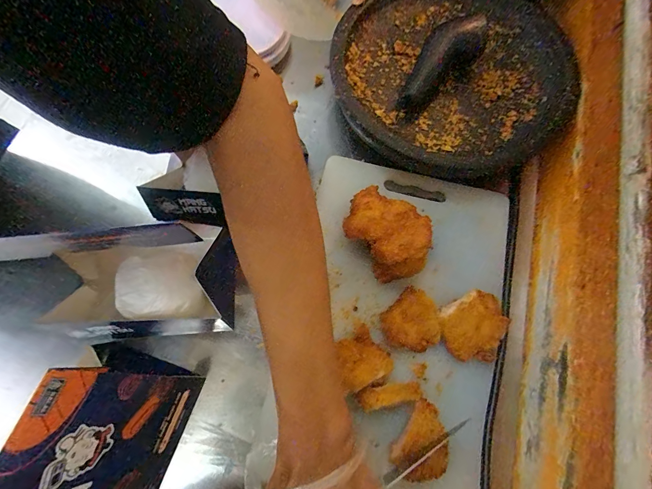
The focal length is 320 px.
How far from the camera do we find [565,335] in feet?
1.010

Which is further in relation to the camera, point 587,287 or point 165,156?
point 165,156

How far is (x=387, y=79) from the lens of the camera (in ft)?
1.372

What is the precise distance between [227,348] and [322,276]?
7.17 inches

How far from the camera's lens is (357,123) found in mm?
370

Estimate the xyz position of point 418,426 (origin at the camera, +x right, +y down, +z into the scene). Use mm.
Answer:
(87, 170, 302)

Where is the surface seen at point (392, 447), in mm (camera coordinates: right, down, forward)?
(62, 190, 302)

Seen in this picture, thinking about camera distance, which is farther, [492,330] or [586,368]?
[492,330]

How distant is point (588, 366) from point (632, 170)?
165mm

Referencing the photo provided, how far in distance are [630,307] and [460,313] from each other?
132 millimetres

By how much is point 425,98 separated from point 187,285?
0.362 metres

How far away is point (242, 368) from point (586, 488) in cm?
30.8

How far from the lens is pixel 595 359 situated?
267mm

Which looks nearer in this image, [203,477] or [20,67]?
[20,67]

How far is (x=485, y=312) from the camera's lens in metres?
0.331

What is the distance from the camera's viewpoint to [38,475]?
204 millimetres

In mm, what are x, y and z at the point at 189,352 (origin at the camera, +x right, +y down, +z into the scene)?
(-146, 115, 346)

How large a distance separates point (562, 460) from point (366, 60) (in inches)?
18.43

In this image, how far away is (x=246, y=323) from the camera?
0.358 m

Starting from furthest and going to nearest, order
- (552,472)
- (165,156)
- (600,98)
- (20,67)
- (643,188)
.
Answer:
(165,156) > (600,98) > (552,472) > (643,188) > (20,67)

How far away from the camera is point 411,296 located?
0.347 metres

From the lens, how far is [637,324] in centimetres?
22.2

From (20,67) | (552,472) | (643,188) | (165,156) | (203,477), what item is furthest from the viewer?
(165,156)
